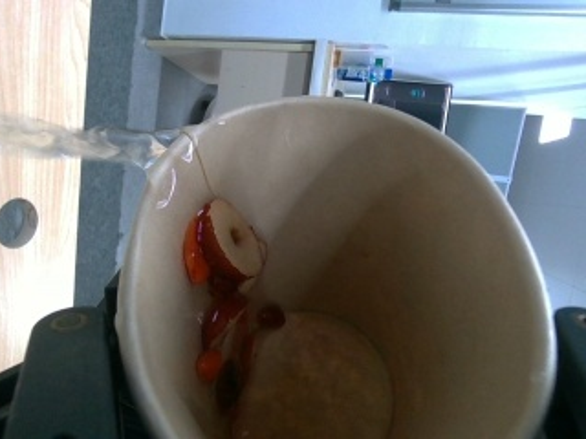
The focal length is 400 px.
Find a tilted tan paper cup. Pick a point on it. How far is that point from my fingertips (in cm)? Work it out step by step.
Where the fingertips would meet: at (303, 242), depth ≈ 11.2 cm
Tilted tan paper cup: at (334, 275), depth ≈ 14.3 cm
Ahead = object depth - fingertip depth = 14.3 - 11.2 = 3.1 cm
Right of the fingertips ≈ 1.4 cm
Down from the fingertips ≈ 1.4 cm
Total distance = sqrt(ahead^2 + right^2 + down^2) = sqrt(3.1^2 + 1.4^2 + 1.4^2) = 3.7 cm
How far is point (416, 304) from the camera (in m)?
0.107
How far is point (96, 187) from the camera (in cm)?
138.6
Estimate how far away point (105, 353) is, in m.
0.062
